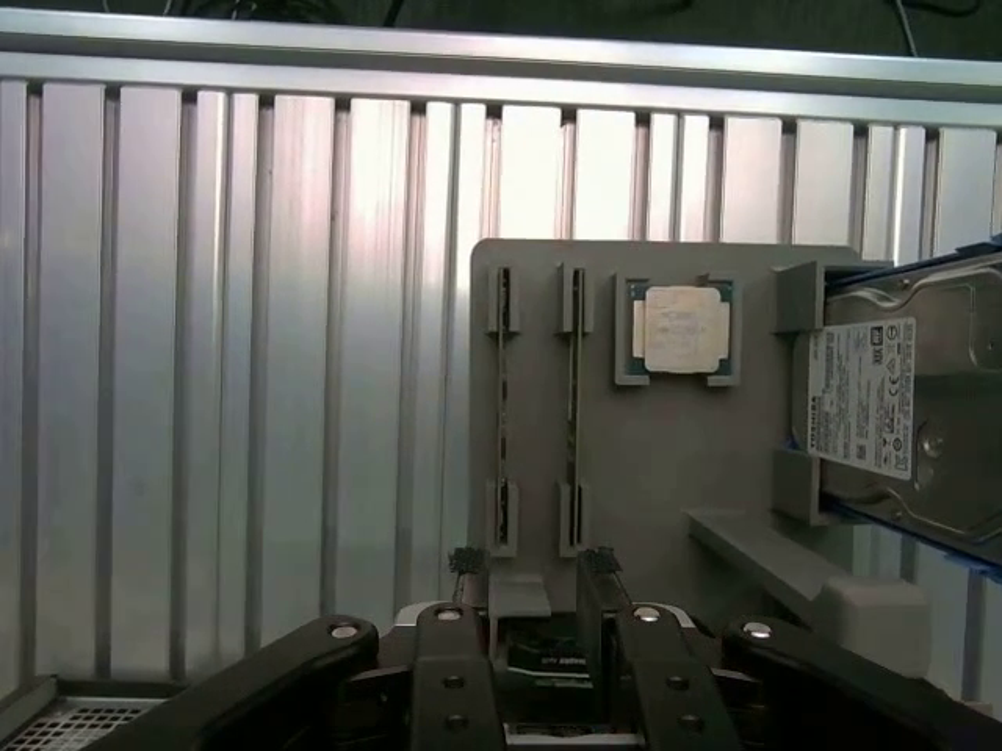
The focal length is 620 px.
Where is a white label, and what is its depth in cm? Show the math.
Pixel: (861, 382)
Edges: (859, 467), (862, 325)
Span in the image = √((862 − 859)² + (467 − 325)²) = 142 px
Actual span ≈ 6.1 cm
Distance = focal length × actual span / span in the image = 620 × 6.1 / 142 = 26.6 cm
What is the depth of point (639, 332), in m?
0.31
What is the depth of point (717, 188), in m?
0.33
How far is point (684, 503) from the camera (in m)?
0.33
